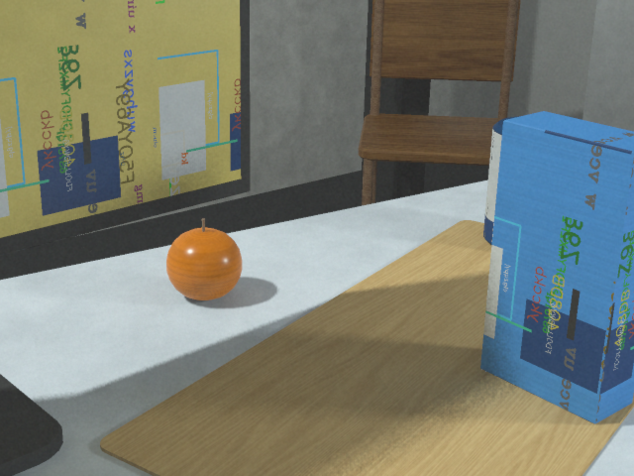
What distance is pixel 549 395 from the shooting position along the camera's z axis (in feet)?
2.056

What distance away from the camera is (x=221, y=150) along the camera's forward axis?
2.240 feet

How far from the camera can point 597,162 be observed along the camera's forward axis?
0.561 m

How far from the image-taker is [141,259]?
844 mm

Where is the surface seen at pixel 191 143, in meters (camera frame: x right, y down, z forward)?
(-0.086, -0.065, 0.663)

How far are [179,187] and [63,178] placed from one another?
9.1 cm

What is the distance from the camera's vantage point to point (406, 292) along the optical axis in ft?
2.579

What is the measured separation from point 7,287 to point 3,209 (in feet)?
0.724

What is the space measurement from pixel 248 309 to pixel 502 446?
248 mm

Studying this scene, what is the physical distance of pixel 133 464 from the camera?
553 mm

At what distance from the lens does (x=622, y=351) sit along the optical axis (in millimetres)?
600

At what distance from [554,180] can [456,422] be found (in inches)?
6.28

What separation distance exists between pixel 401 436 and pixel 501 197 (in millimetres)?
163

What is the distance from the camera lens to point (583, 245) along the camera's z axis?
581 mm

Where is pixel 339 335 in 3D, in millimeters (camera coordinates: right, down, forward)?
(16, 71, 710)

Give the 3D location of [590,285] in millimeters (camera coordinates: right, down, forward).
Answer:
(163, 28, 584)

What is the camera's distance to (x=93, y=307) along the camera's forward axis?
29.52 inches

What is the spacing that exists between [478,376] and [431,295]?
0.133 metres
